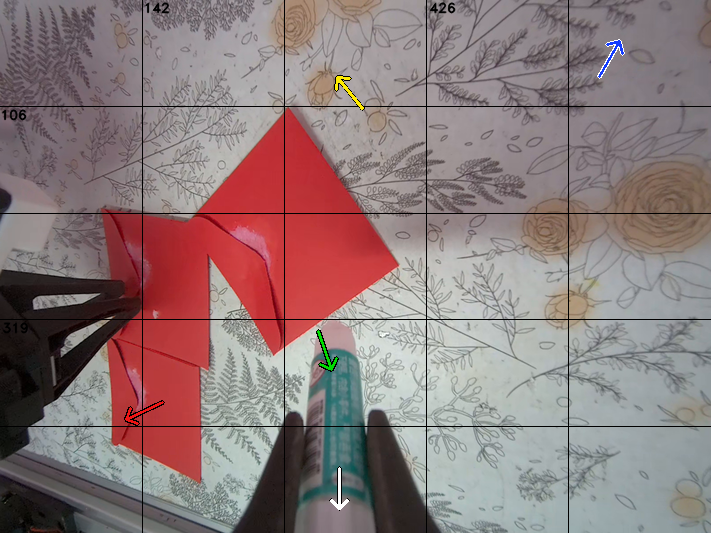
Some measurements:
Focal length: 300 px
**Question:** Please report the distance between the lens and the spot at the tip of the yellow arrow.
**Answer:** approx. 172 millimetres

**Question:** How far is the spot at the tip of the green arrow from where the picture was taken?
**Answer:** approx. 95 millimetres

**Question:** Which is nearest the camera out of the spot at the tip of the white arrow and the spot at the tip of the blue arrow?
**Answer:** the spot at the tip of the white arrow

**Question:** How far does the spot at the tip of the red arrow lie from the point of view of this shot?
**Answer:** approx. 286 millimetres

